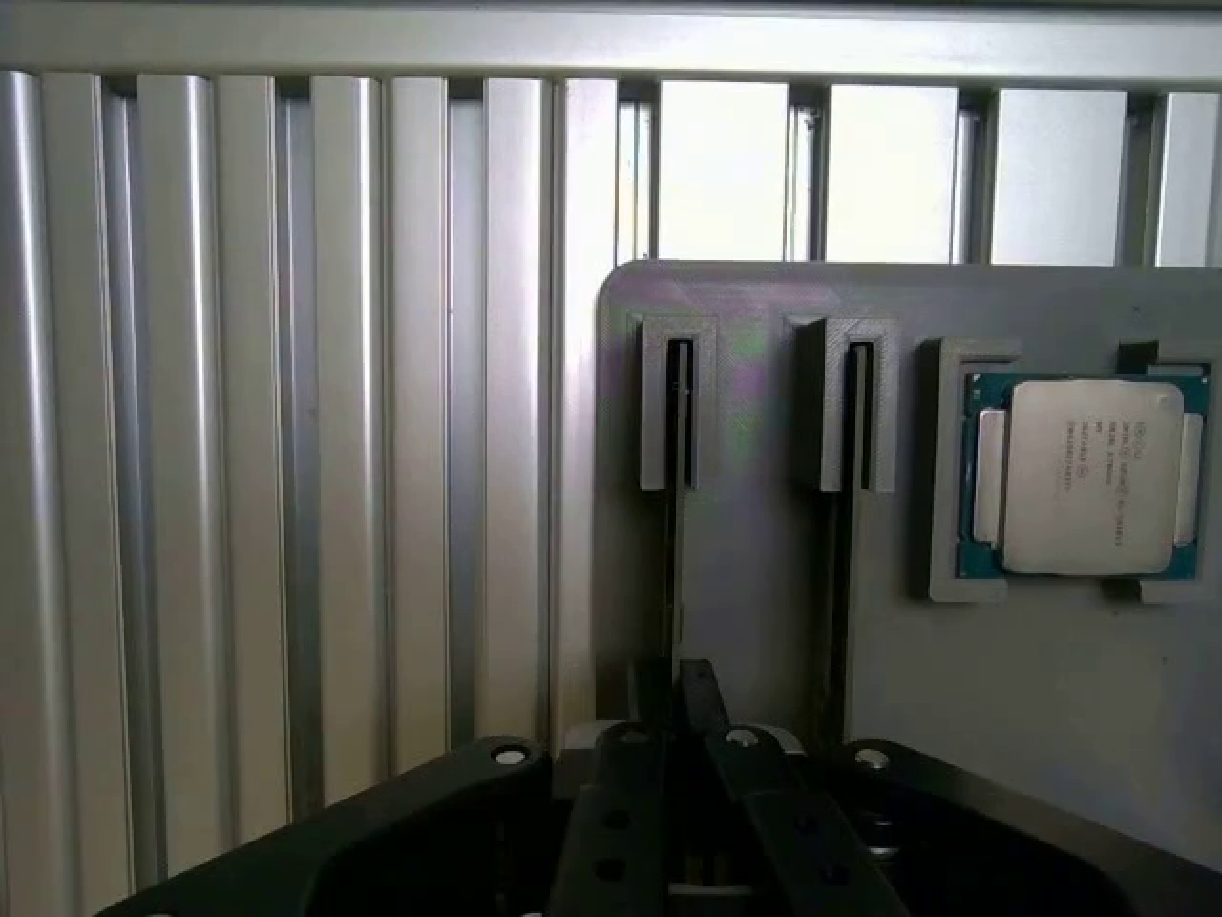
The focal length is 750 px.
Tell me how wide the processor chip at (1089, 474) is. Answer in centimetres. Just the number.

3.8

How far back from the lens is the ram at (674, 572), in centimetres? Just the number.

16.9

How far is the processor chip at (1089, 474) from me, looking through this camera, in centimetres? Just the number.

15.9

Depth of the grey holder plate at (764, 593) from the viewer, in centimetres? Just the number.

17.5

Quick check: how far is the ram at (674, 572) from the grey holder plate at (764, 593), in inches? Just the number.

0.9

